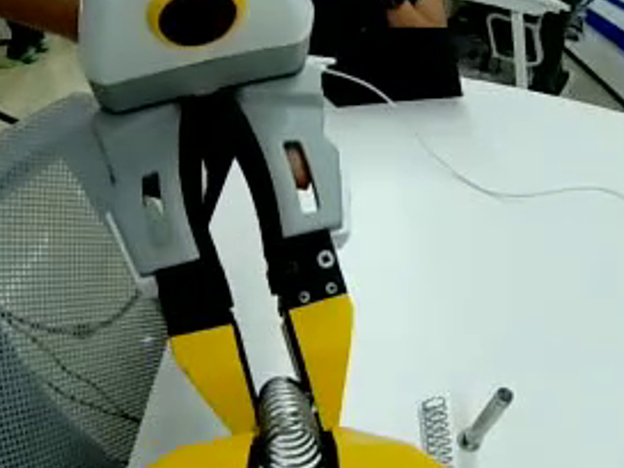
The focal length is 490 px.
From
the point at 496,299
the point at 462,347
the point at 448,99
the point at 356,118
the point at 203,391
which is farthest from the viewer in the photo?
the point at 448,99

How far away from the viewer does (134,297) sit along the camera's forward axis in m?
0.345

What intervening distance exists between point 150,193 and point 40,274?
0.161 metres

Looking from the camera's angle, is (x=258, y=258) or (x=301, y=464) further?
(x=258, y=258)

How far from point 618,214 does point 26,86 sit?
2.880m

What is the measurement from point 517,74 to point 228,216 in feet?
6.803

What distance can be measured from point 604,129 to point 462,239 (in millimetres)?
478

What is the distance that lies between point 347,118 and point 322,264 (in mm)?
484

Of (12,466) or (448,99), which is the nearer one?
(12,466)

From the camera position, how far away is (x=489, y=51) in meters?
2.256

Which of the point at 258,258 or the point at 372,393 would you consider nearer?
the point at 372,393

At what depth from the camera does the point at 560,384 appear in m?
0.320

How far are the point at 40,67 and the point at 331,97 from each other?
2.748 metres

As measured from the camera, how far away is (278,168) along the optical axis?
0.159m

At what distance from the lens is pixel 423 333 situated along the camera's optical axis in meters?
0.352

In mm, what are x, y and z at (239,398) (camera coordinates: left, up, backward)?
(23, -54, -151)

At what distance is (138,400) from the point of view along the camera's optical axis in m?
0.333

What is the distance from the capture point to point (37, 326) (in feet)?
0.859

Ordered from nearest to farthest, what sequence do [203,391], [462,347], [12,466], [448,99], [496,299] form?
[203,391] → [12,466] → [462,347] → [496,299] → [448,99]

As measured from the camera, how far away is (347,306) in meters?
0.155

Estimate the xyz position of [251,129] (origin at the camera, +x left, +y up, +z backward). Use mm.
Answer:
(21, 36, -162)

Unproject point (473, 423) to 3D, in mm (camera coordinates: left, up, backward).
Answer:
(-101, -118, -273)

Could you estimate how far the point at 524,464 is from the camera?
26.9 centimetres
